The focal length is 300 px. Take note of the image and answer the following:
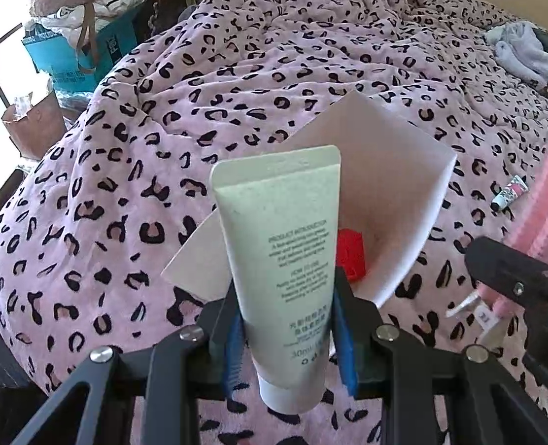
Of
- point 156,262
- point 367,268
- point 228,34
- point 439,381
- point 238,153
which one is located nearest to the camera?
point 439,381

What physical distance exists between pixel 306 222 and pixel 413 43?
0.784 meters

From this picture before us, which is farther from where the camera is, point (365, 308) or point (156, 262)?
point (156, 262)

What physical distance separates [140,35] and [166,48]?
23.56 inches

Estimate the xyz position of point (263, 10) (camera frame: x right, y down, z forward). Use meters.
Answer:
(-0.037, -0.596, 0.709)

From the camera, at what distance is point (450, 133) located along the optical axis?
0.487 meters

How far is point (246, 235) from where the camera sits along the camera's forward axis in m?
0.078

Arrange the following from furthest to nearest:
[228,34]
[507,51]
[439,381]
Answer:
1. [507,51]
2. [228,34]
3. [439,381]

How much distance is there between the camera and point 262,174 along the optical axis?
0.078m

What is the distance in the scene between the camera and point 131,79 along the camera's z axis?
1.711 feet

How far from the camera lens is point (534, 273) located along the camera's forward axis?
7.5cm

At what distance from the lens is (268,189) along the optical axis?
0.079 meters

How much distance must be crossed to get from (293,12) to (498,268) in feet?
2.877

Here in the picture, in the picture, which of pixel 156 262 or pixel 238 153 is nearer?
pixel 156 262

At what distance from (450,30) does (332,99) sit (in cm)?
71.0

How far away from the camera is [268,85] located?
1.722 feet

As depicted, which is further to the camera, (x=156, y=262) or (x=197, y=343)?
(x=156, y=262)

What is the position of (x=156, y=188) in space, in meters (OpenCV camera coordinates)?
(-0.166, -0.046, 0.405)

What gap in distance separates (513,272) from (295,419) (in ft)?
0.910

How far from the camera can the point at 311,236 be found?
88 mm

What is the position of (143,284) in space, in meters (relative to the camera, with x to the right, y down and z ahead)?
(-0.159, 0.078, 0.342)

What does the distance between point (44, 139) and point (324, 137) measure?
1110 mm

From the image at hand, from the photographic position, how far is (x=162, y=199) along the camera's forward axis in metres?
0.399
